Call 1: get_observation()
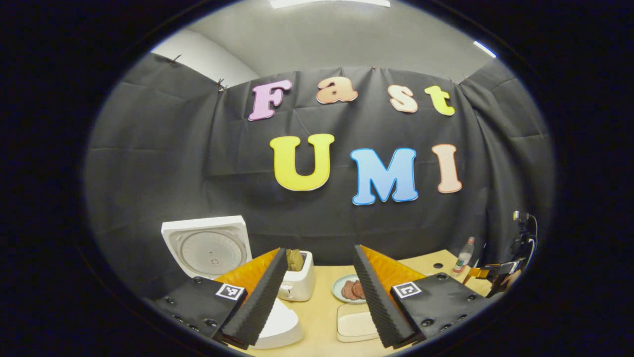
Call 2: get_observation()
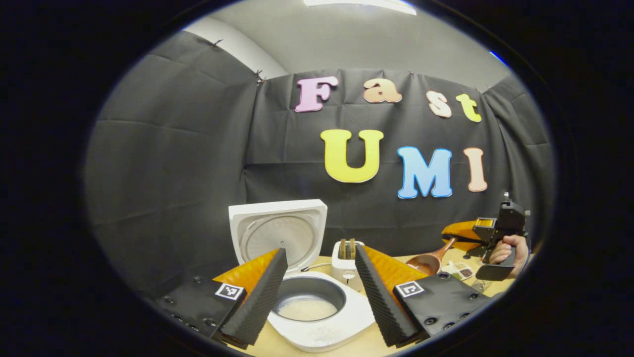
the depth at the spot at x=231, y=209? approx. 29.0 centimeters
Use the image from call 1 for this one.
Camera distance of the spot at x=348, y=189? approx. 80.9 centimeters
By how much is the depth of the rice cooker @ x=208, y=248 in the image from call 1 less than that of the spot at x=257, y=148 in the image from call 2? 64.5 centimeters
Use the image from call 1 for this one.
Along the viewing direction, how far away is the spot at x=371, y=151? approx. 78.7 centimeters
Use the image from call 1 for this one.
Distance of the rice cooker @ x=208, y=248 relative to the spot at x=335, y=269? approx. 64.9 centimeters
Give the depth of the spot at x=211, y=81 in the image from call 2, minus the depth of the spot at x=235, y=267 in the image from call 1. 18.1 centimeters
